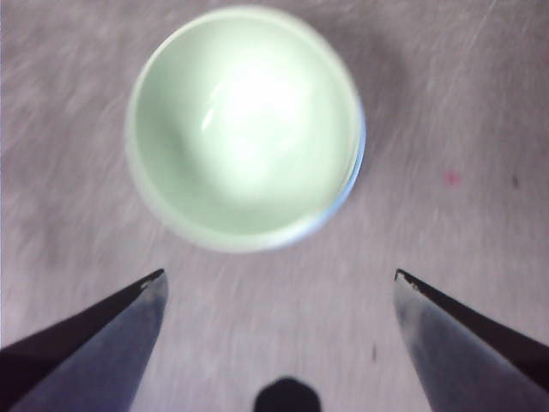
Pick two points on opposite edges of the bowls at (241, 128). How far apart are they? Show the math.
True size ≈ 14.0 cm
Opposite edges: (177, 29), (309, 233)
Apparent size = sqrt((309 - 177)^2 + (233 - 29)^2) = 243 px
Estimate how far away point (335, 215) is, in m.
0.28
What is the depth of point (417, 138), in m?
0.27
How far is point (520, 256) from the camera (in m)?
0.24
